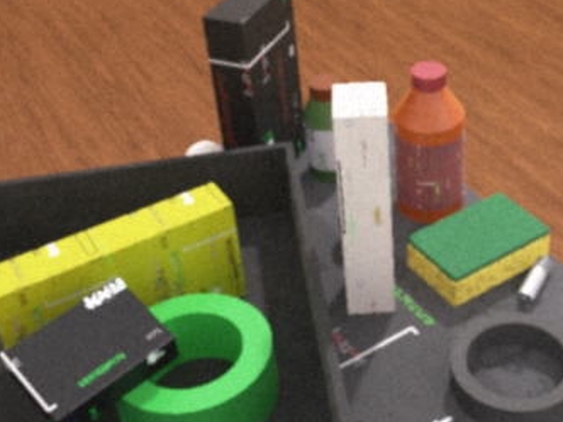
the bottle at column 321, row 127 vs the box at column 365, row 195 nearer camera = box
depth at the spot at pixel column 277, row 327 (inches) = 31.2
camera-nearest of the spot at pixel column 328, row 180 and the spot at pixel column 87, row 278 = spot at pixel column 87, row 278
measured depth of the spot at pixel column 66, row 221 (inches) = 35.1
